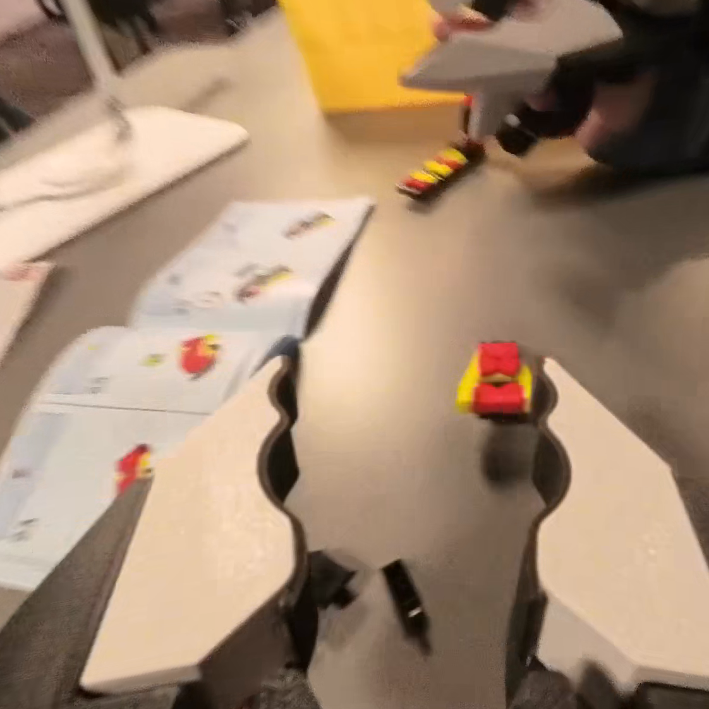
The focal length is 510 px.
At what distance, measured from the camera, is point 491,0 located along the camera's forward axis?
0.280 meters

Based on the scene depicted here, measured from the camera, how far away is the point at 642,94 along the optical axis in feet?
0.864

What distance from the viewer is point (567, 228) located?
288 millimetres

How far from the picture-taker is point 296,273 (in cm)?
29.6

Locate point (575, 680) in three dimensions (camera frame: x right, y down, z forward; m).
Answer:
(0.030, 0.045, 0.061)

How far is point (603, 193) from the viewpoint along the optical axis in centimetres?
30.5

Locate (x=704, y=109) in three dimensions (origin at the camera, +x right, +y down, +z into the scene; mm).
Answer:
(189, -130, 267)

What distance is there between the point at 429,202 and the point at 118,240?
0.704ft

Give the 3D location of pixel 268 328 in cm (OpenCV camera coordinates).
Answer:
(-4.1, -1.1, 27.2)

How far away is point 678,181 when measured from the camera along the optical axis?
0.973 feet

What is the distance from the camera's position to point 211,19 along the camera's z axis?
12.181 feet

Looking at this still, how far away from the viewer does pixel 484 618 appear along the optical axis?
0.487 feet

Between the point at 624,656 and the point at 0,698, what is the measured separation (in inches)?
2.90

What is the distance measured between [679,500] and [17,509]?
0.238 meters

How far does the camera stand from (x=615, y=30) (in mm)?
224
